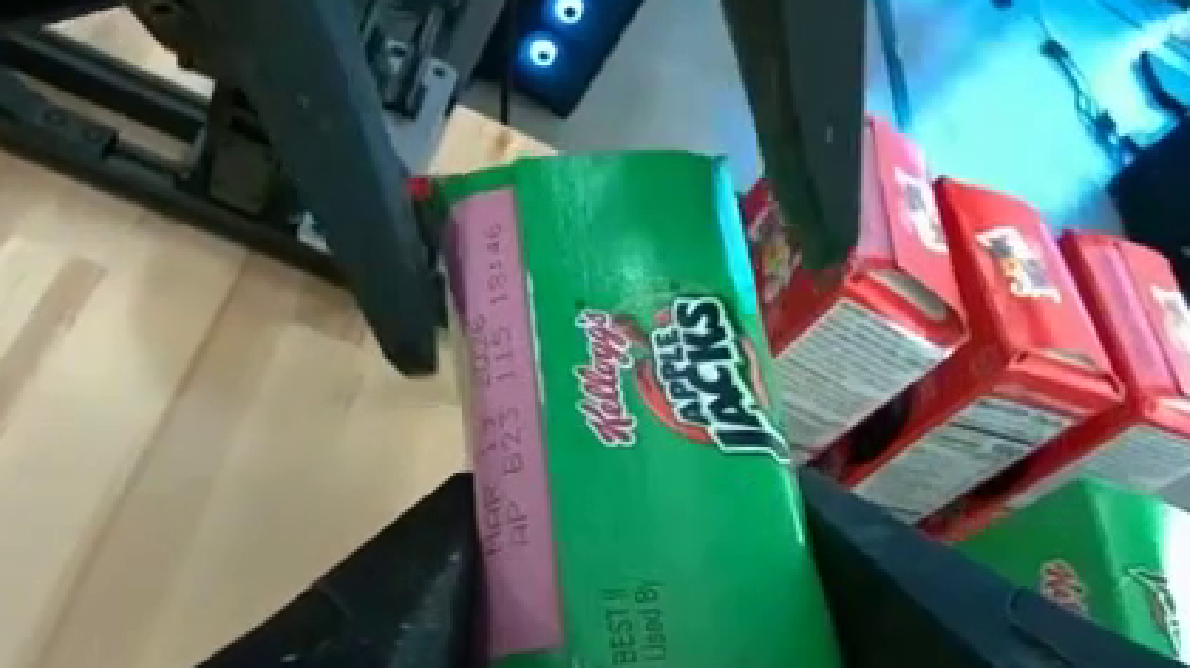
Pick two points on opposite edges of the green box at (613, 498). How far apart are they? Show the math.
Physical size ≈ 3.1 cm
Opposite edges: (479, 506), (796, 489)
Size in pixels = √((796 - 479)² + (506 - 489)²) = 317 px
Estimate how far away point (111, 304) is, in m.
0.433
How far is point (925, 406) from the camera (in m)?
0.264
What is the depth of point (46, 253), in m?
0.433
